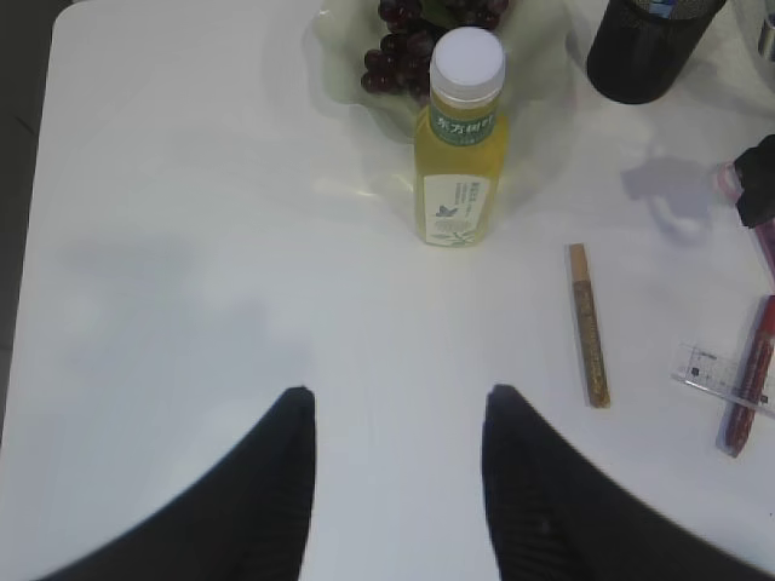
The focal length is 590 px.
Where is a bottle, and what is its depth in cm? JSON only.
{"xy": [461, 138], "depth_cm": 35.8}
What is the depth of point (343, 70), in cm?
51.4
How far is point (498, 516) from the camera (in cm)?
10.5
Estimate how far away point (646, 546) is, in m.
0.07
